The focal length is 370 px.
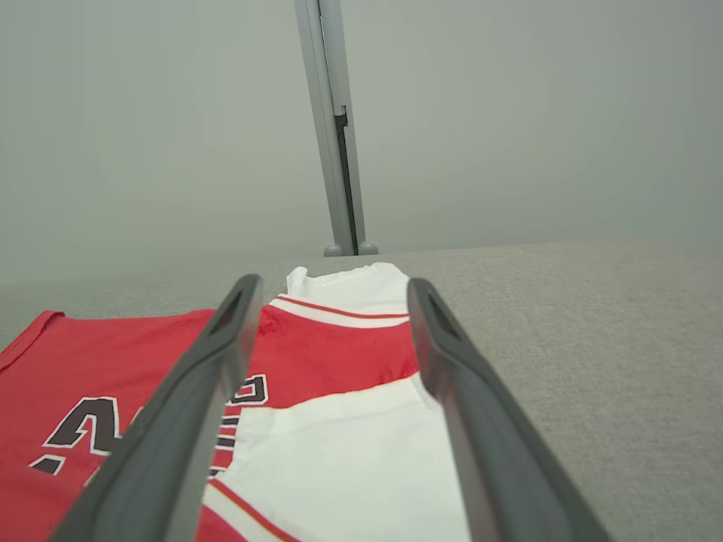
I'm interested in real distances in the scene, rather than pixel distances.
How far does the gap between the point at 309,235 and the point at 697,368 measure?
2.004ft

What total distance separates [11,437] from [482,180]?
2.242 ft

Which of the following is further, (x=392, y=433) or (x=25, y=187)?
(x=25, y=187)

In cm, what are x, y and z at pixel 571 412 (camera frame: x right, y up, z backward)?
(12.4, -8.4, -22.2)

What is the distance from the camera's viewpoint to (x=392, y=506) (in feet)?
0.58

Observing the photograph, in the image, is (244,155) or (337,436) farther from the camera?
(244,155)

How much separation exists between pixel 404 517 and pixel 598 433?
0.397 ft

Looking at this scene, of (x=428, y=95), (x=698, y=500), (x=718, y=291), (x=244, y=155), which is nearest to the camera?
(x=698, y=500)

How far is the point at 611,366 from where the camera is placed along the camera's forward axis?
0.823 ft

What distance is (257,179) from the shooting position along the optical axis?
0.69 metres

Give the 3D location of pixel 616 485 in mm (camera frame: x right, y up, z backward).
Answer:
(127, -107, -186)

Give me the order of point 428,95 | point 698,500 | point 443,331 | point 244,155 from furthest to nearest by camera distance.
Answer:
point 244,155, point 428,95, point 698,500, point 443,331

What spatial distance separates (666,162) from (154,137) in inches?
35.36

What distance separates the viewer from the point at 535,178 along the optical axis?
64.8cm

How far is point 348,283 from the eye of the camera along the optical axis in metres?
0.37

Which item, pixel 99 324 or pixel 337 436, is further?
pixel 99 324

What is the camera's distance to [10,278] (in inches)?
34.51

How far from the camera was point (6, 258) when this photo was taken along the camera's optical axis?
0.84 meters

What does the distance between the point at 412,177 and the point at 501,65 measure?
216 millimetres

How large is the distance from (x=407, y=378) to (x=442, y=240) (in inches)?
20.27

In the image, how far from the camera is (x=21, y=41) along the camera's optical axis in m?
0.59

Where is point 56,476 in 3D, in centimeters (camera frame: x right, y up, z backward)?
(-18.8, -12.7, -20.9)

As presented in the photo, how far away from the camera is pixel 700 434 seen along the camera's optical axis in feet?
0.67
